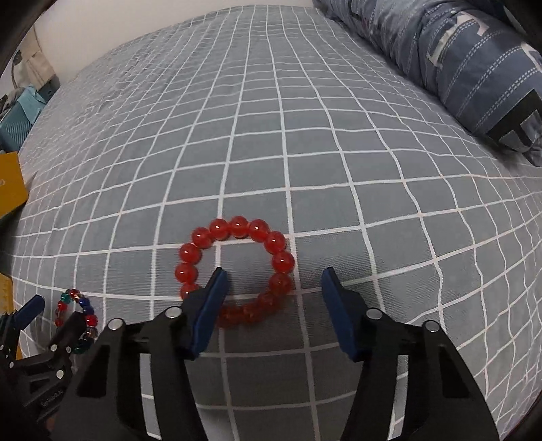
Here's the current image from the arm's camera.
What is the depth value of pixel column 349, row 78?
Around 26.3 centimetres.
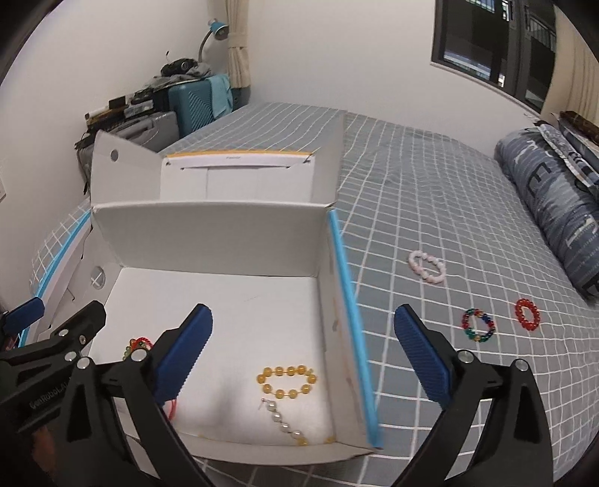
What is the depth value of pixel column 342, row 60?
Around 86.9 centimetres.
